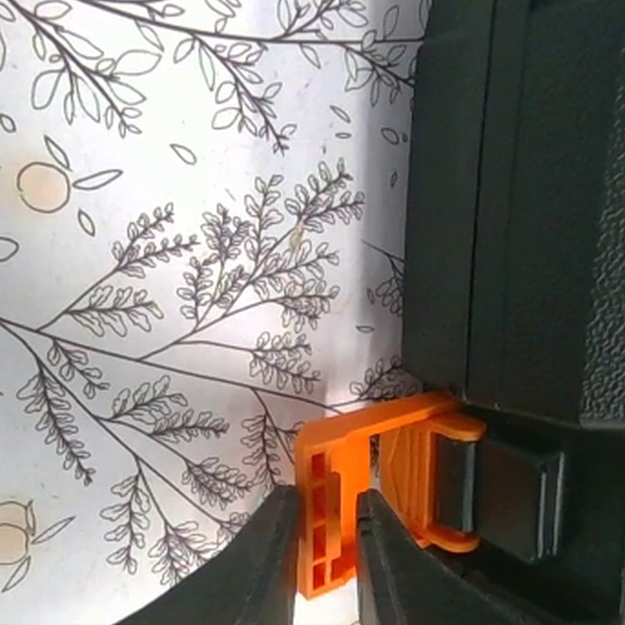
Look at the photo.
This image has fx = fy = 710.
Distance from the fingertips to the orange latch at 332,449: 0.01 m.
